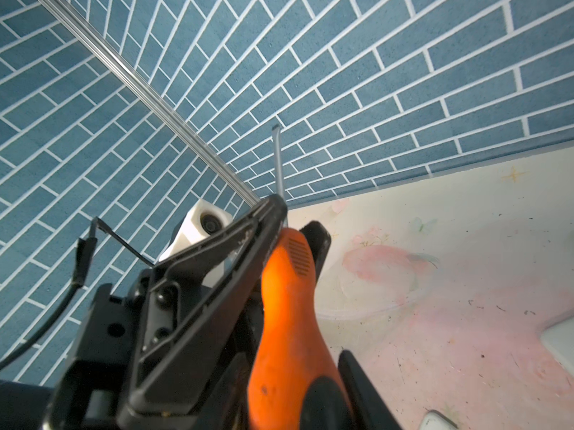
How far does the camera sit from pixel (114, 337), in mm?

Pixel (114, 337) is at a depth of 99mm.

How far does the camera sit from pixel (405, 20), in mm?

Pixel (405, 20) is at a depth of 359mm.

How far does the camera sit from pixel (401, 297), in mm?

Pixel (401, 297) is at a depth of 379mm.

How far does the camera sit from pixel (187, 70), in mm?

Pixel (187, 70) is at a depth of 600mm.

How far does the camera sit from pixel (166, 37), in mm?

Pixel (166, 37) is at a depth of 555mm.

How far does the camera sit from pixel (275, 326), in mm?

Pixel (275, 326) is at a depth of 76mm.

